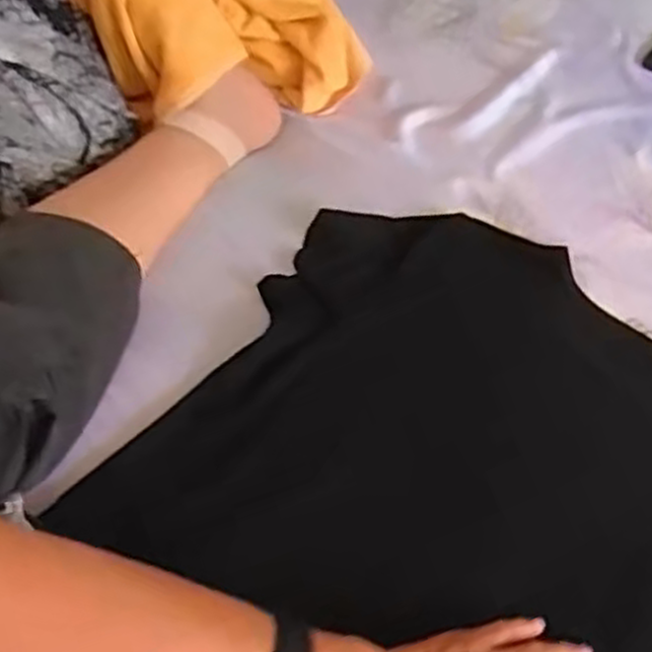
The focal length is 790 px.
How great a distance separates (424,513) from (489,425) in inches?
3.51

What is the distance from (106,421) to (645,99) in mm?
618

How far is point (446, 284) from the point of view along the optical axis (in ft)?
2.053

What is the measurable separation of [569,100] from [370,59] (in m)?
0.208

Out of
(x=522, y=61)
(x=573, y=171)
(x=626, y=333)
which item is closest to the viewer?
(x=626, y=333)

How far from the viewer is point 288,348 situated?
63.2 cm

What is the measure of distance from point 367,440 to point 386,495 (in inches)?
1.96

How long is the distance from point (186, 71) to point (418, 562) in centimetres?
46.5

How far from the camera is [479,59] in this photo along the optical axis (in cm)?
85.1

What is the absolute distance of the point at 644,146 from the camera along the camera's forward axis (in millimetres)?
775

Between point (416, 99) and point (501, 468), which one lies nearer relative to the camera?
point (501, 468)

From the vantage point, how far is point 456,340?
23.53 inches

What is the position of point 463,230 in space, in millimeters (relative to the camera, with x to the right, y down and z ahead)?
(121, -82, 688)

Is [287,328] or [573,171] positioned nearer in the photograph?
[287,328]

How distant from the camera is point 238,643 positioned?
388 millimetres

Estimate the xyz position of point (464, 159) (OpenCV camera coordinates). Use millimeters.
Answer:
(136, -160, 770)

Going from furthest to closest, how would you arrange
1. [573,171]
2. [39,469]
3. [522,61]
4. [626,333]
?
1. [522,61]
2. [573,171]
3. [626,333]
4. [39,469]

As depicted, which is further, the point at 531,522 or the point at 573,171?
the point at 573,171

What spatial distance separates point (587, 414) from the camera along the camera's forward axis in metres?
0.599

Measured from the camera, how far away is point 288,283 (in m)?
0.677

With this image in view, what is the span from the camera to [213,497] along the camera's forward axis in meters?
0.591

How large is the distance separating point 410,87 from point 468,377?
369 millimetres

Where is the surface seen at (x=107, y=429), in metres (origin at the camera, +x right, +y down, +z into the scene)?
(-0.165, 0.080, 0.620)
